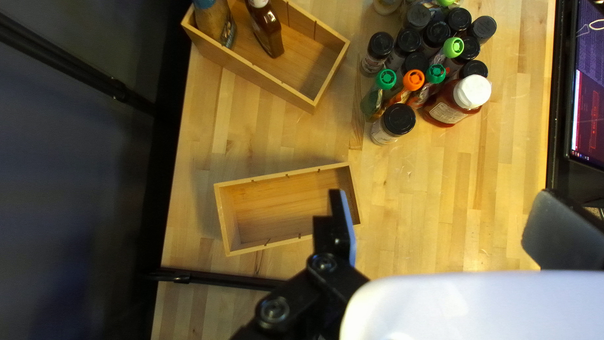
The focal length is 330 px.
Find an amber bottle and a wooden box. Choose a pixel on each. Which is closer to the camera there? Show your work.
Amber bottle: pixel (265, 20), depth: about 56.6 cm
Wooden box: pixel (269, 204), depth: about 67.0 cm
Comparison: 56.6 < 67.0
Answer: amber bottle
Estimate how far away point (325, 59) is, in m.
0.691
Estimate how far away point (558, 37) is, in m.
0.700
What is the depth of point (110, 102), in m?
0.705
